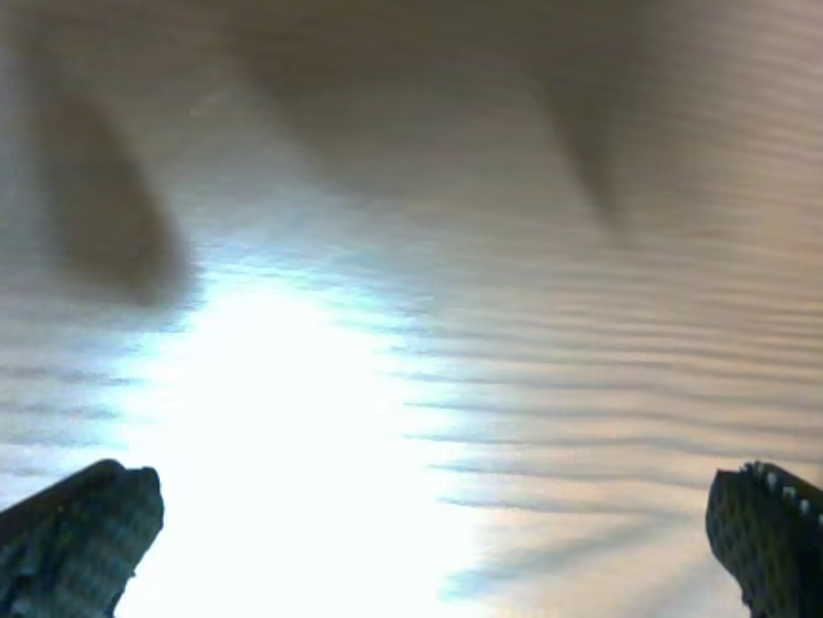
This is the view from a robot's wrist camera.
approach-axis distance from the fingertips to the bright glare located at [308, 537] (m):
0.033
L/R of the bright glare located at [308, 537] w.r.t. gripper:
left
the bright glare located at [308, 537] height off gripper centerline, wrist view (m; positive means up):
-0.046
